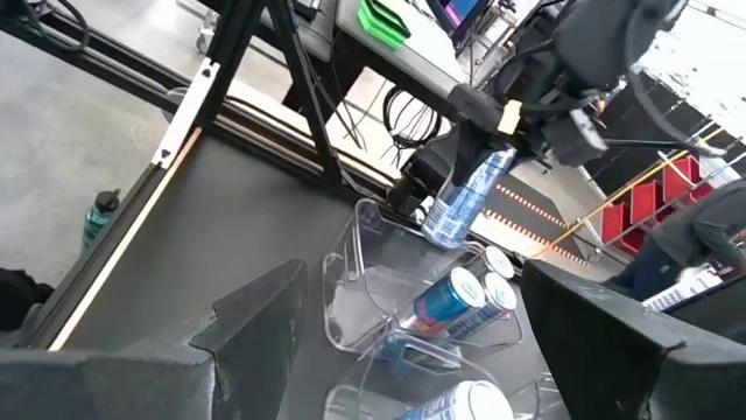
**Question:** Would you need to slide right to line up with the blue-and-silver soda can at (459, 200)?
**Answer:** yes

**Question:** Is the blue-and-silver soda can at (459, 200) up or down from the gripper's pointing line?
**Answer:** Go down.

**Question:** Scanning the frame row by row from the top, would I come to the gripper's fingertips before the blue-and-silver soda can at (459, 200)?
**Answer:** No.

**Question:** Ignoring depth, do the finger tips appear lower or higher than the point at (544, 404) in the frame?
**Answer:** The finger tips are higher in the frame.

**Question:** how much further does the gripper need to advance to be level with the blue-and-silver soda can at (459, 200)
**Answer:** 30.2 centimetres from the fingertips.

